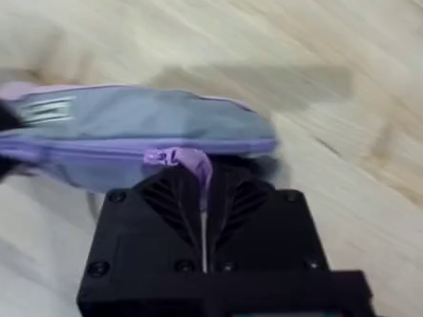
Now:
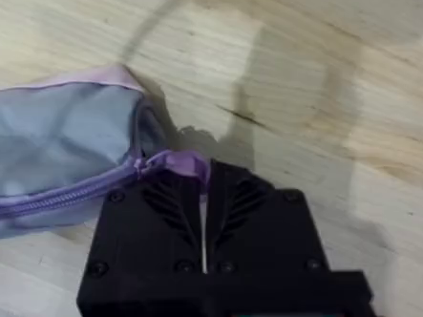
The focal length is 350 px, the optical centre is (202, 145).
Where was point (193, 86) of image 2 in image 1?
[299, 118]
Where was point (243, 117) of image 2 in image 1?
[330, 148]
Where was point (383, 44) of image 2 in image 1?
[421, 116]
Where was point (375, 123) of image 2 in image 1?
[409, 165]
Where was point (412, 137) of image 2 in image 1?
out of view
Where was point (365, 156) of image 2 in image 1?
[399, 186]
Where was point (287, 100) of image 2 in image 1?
[358, 140]
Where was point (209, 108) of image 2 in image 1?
[306, 135]
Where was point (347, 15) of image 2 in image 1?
[403, 94]
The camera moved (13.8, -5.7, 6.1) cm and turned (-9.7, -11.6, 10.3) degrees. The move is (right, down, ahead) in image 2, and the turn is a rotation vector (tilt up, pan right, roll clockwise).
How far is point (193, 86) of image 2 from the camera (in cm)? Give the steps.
Same point in image 1: (299, 118)
Lens distortion: small
Without the rotation = (299, 118) rotated by (9.7, 11.6, -10.3) degrees = (373, 26)
Parallax in x = 373 - 193 = 180 px
Pixels from centre = 373 - 202 = 171 px
Depth = (focal length × move right - pixels from centre × move ahead) / parallax = (350 × 13.8 - 171 × 6.1) / 180 = (4830 - 1043.1) / 180 = 3786.9 / 180 = 21.0 cm
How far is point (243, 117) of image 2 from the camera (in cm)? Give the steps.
Same point in image 1: (330, 148)
Lens distortion: small
Without the rotation = (330, 148) rotated by (9.7, 11.6, -10.3) degrees = (414, 53)
Parallax in x = 414 - 243 = 171 px
Pixels from centre = 414 - 202 = 212 px
Depth = (focal length × move right - pixels from centre × move ahead) / parallax = (350 × 13.8 - 212 × 6.1) / 171 = (4830 - 1293.2) / 171 = 3536.8 / 171 = 20.7 cm
